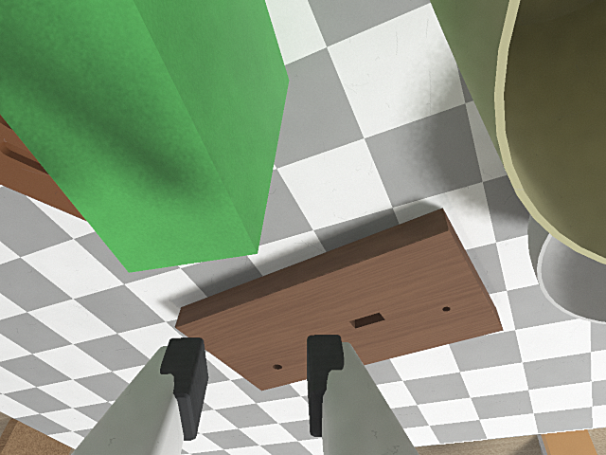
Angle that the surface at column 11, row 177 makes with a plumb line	90°
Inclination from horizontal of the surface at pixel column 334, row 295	0°
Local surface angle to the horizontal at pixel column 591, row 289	77°
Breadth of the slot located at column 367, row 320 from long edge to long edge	0.4 inches
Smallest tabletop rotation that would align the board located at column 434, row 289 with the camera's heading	54°
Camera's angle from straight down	44°
